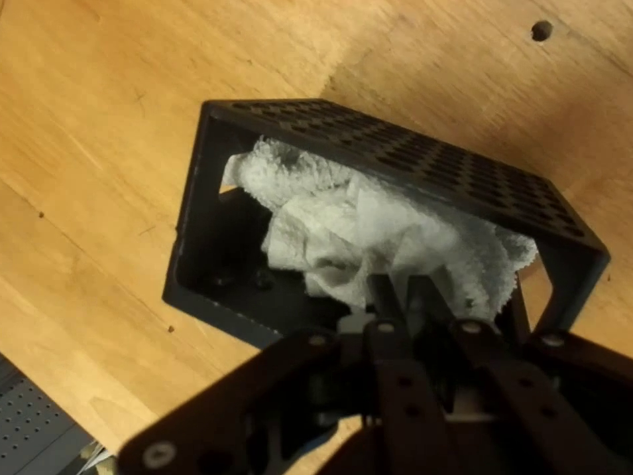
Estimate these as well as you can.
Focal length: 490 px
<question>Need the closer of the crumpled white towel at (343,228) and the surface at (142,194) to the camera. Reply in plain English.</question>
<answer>Out of the crumpled white towel at (343,228) and the surface at (142,194), closest to the camera is the crumpled white towel at (343,228).</answer>
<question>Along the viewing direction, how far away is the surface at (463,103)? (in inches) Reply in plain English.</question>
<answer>From the viewpoint of this photo, the surface at (463,103) is 10.3 inches away.</answer>
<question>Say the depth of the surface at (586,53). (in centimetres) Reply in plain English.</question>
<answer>The surface at (586,53) lies at roughly 23.9 centimetres from the camera.</answer>
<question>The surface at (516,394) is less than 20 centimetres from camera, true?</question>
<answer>Yep.</answer>
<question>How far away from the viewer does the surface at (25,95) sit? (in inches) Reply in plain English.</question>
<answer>In this image, the depth of the surface at (25,95) is roughly 13.8 inches.</answer>
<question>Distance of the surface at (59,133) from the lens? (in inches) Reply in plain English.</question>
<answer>The distance from the camera to the surface at (59,133) is 13.8 inches.</answer>
